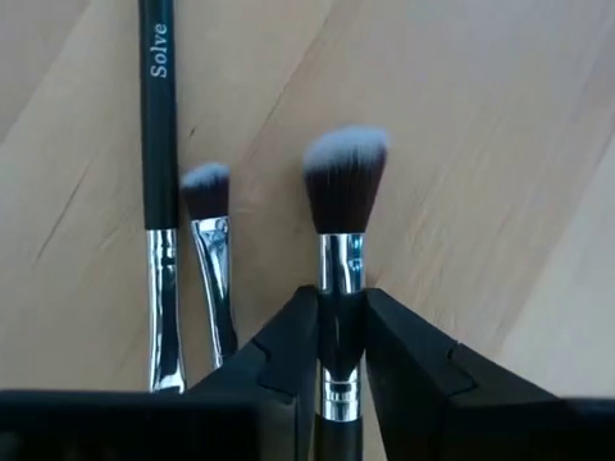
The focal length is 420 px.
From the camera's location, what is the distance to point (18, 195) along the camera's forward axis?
78mm

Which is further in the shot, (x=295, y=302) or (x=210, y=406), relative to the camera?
(x=295, y=302)

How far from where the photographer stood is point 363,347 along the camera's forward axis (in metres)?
0.085

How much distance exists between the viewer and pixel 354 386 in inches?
3.61

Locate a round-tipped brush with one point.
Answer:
(344, 192)

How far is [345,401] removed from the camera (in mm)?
92

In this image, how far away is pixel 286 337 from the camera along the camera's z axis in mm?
74

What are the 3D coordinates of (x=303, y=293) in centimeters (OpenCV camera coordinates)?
(-0.1, 1.4, 9.3)

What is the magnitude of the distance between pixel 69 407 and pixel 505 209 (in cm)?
9.2

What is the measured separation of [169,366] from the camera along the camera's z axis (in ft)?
0.292

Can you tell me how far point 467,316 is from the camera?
0.097 metres

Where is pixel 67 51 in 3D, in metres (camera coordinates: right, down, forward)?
(-0.047, -0.035, 0.079)

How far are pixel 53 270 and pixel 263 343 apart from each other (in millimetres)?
47

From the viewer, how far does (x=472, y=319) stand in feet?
0.320

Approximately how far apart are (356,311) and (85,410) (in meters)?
0.062

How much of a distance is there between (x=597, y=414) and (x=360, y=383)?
0.056m

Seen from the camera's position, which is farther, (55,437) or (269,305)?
(269,305)
